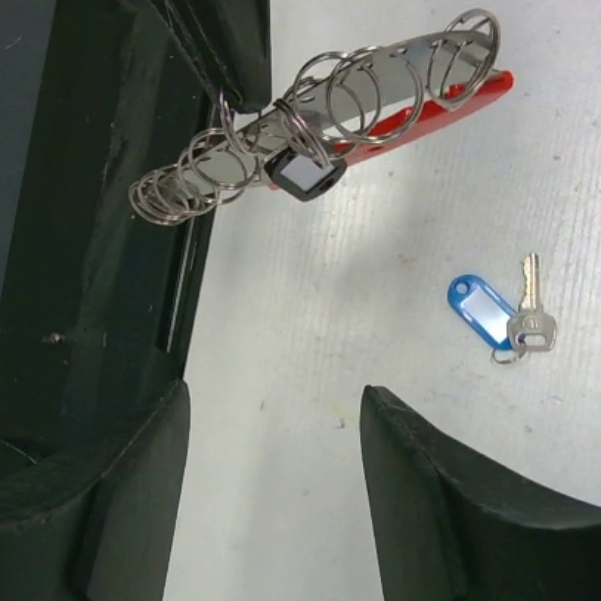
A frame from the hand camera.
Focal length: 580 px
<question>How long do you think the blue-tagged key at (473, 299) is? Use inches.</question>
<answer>1.6</answer>
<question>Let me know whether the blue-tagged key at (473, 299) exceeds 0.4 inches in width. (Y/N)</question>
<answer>Y.</answer>
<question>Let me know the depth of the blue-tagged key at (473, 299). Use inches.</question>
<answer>12.6</answer>
